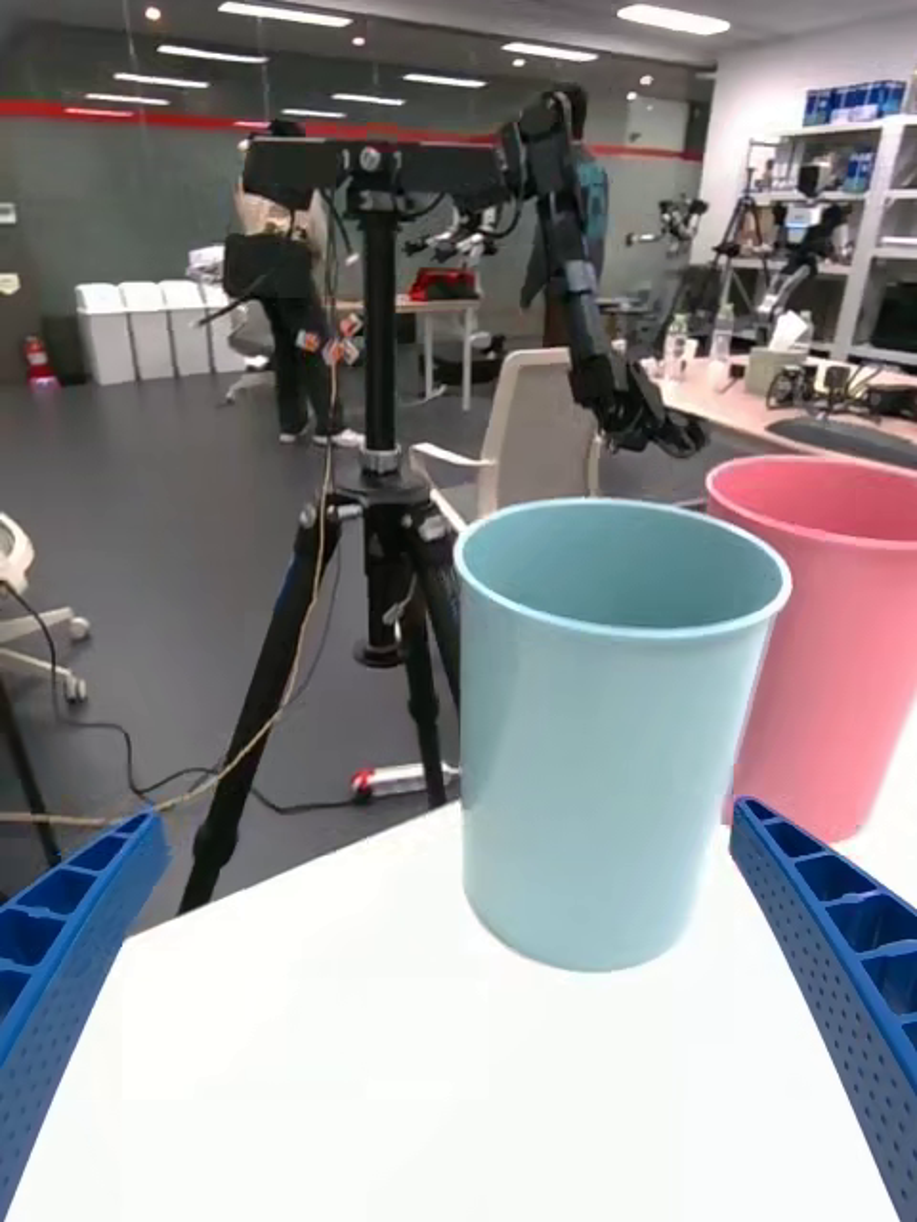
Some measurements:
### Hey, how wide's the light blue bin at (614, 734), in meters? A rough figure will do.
My estimate is 0.14 meters.

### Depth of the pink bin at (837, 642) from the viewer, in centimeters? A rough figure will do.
It's roughly 43 centimeters from the lens.

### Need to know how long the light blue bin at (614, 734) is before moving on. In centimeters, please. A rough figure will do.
Maybe 27 centimeters.

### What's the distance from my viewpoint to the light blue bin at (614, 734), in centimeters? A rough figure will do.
Somewhere near 33 centimeters.

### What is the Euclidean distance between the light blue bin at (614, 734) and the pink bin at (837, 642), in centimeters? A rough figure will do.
roughly 18 centimeters

